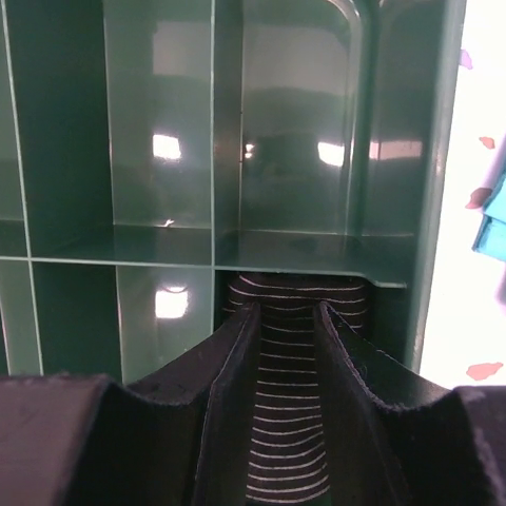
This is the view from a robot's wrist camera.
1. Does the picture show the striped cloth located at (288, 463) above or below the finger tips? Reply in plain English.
In the picture, the striped cloth located at (288, 463) is below the finger tips.
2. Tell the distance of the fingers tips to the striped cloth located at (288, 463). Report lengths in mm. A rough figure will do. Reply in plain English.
58 millimeters from the fingertips.
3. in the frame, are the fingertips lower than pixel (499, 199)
Yes.
